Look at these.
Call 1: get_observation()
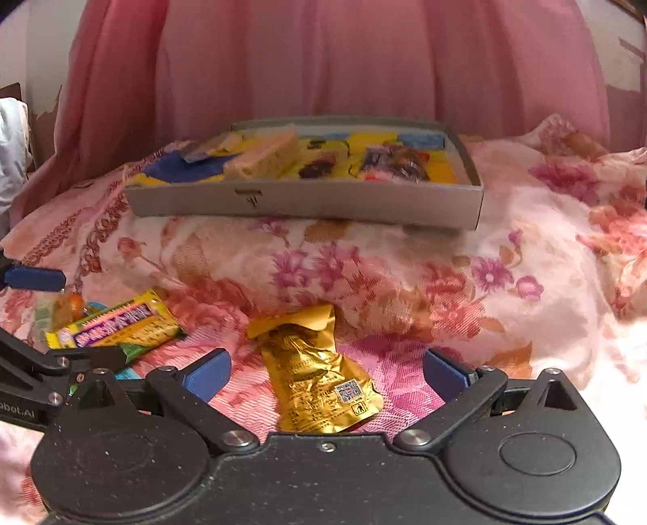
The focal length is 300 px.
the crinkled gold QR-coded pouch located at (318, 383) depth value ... 177 mm.
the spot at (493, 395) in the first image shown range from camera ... 72 mm.
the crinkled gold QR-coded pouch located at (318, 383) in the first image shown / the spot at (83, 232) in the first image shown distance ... 343 mm.
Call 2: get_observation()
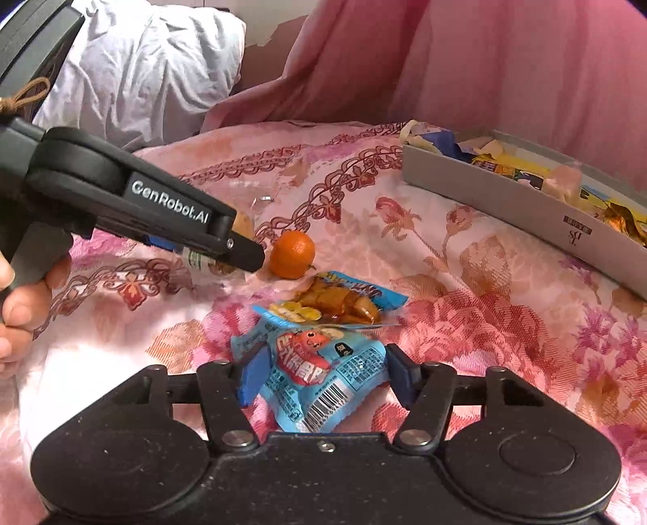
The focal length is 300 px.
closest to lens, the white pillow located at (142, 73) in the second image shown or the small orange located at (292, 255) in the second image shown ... The small orange.
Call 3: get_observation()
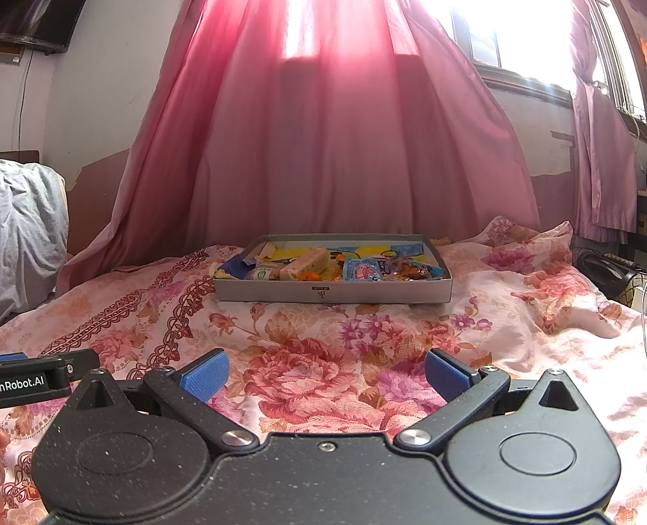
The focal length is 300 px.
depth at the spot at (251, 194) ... 750 mm.
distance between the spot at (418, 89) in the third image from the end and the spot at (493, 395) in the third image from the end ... 552 mm.
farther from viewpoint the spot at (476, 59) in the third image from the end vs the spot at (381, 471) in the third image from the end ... The spot at (476, 59) in the third image from the end.
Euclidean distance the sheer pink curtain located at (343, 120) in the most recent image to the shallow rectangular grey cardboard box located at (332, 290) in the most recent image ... 480 mm.
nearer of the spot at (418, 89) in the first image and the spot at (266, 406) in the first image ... The spot at (266, 406) in the first image.
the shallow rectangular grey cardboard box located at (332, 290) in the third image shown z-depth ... 414 mm.
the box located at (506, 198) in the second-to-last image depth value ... 198 mm.
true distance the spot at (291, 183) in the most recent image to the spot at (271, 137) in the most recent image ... 141 mm.
